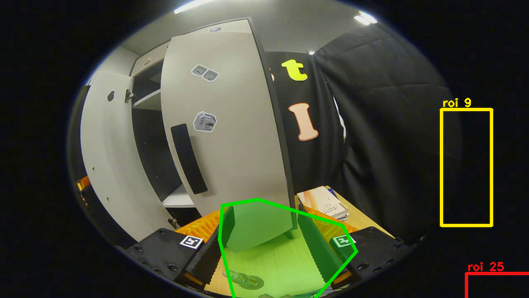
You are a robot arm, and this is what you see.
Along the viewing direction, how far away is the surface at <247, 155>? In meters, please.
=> 0.31 m
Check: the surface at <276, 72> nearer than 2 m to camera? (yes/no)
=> Yes
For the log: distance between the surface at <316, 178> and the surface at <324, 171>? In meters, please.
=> 0.09 m
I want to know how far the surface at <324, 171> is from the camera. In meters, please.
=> 0.95 m
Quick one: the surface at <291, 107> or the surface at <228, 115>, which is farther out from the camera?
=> The surface at <291, 107>
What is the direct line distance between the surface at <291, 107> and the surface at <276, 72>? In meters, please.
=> 0.36 m
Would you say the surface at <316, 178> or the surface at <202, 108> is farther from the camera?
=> The surface at <316, 178>
